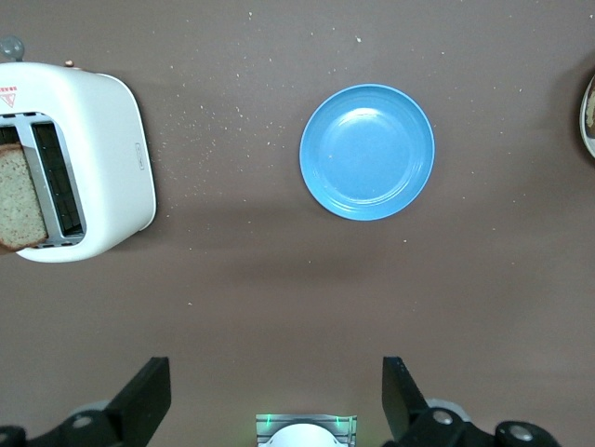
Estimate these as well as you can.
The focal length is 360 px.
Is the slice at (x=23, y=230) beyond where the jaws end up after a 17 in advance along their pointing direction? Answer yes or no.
No.
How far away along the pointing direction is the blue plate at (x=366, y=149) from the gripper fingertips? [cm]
39.4 cm.
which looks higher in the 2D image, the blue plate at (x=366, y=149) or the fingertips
The blue plate at (x=366, y=149).
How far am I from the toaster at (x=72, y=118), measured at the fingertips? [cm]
36.5 cm.
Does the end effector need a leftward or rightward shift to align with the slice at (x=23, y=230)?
Left.
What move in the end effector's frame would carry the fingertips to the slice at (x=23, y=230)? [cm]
28.8 cm left; 3.9 cm up; 22.4 cm forward.
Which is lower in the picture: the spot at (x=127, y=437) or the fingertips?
The spot at (x=127, y=437).
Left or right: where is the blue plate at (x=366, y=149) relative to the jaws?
Right.
